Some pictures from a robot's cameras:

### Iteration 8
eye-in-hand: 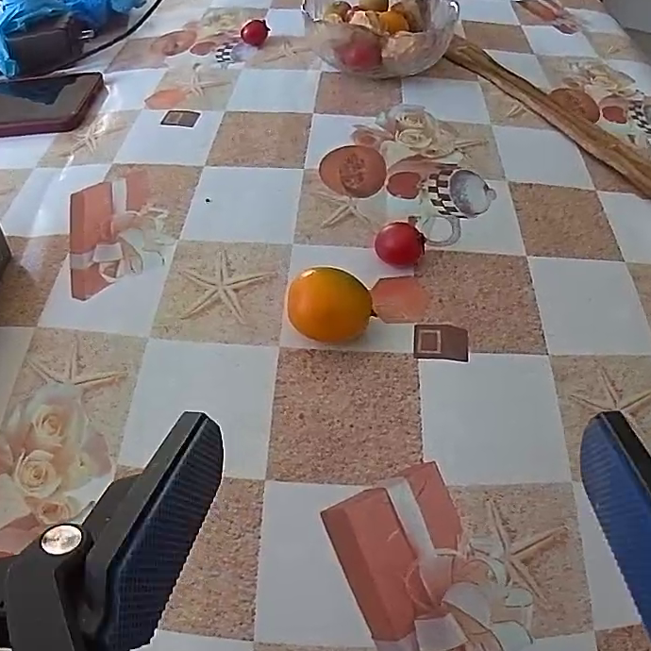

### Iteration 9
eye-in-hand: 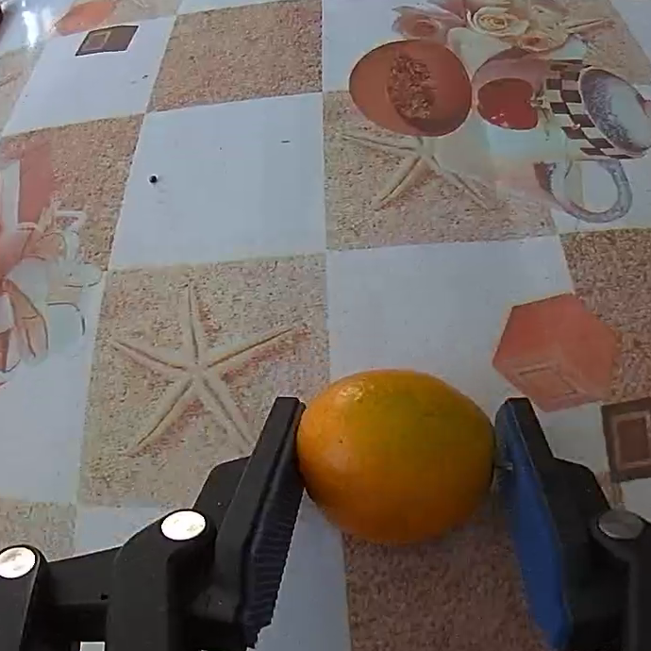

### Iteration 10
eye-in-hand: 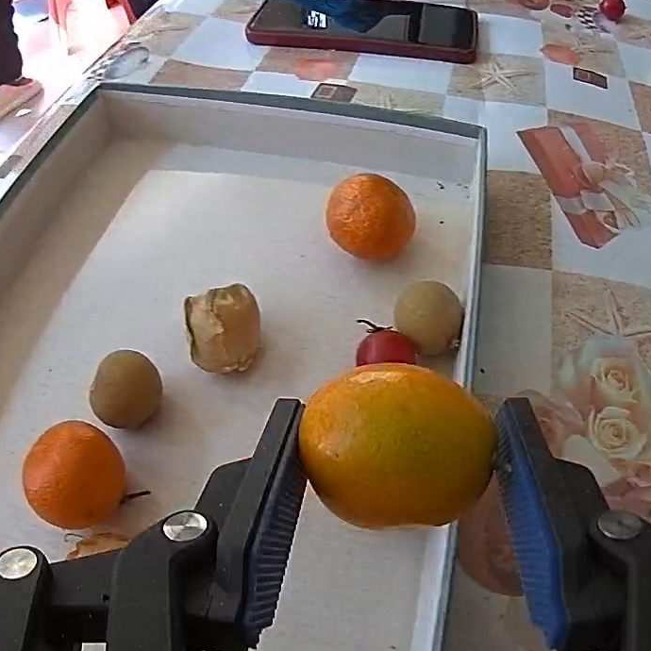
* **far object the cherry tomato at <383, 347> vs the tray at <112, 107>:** The tray
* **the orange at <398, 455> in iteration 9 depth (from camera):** 3.8 inches
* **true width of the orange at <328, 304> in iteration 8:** 1.5 inches
